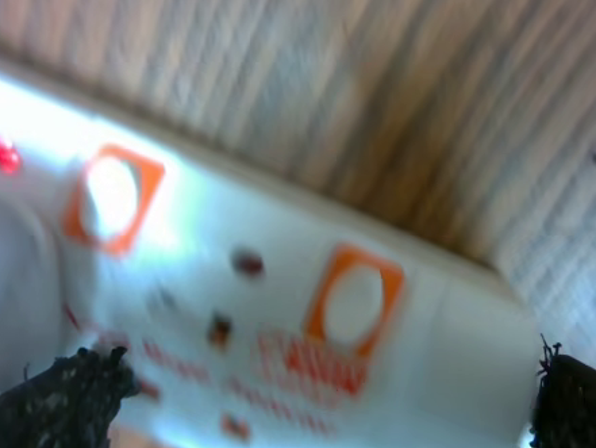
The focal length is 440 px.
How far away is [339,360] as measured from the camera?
9.2 centimetres

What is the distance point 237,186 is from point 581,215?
0.08 meters

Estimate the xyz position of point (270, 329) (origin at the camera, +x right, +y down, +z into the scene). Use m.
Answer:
(-0.005, 0.022, 0.093)

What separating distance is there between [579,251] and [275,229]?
0.07 meters

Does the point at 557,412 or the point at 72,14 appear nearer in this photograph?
the point at 557,412

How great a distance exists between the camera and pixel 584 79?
0.299 ft

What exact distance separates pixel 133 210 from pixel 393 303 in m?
0.06

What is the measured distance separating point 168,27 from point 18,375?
0.08 metres

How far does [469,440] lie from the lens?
0.304 feet

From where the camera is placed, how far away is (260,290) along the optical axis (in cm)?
9.2

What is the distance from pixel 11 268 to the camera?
78 millimetres

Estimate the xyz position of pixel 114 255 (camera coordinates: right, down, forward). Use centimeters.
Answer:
(-3.8, 0.7, 9.6)

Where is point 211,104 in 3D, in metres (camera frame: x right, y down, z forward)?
(-0.021, -0.029, 0.107)

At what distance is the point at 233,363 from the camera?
96mm

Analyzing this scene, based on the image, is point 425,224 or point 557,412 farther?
point 425,224

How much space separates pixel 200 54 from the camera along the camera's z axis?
10.4 centimetres

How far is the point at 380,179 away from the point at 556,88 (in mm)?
44

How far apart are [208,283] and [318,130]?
4.3 centimetres

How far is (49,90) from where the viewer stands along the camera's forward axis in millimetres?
100

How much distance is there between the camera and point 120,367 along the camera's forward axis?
0.335ft
